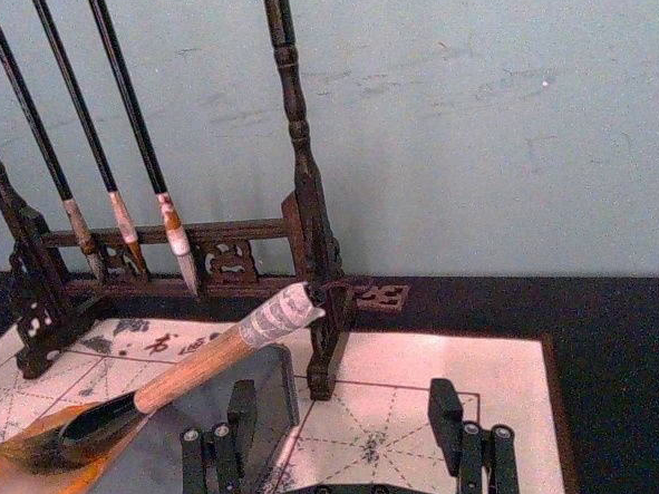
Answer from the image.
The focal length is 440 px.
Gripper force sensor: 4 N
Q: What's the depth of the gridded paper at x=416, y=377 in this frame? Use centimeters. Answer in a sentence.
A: The distance between the camera and the gridded paper at x=416, y=377 comes out to 28.5 centimeters.
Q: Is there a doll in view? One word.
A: No
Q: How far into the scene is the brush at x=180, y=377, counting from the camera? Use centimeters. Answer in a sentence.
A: The brush at x=180, y=377 lies at roughly 18.5 centimeters from the camera.
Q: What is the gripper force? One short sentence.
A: The gripper force is 4 N.
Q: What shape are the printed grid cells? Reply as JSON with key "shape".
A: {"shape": "square"}
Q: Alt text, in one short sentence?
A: Brushes hang from a dark carved wooden stand above a sheet printed with grids.
